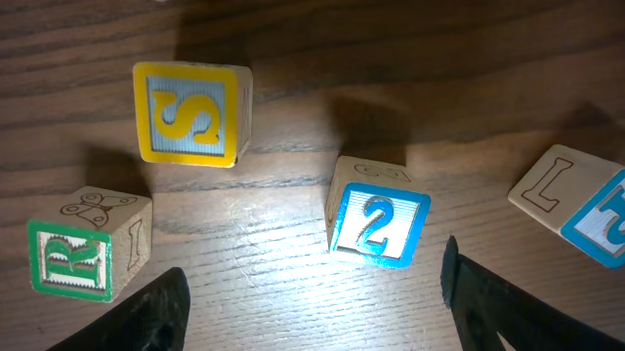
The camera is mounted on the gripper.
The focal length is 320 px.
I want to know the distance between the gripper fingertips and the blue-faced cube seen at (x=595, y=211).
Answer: 3.9 in.
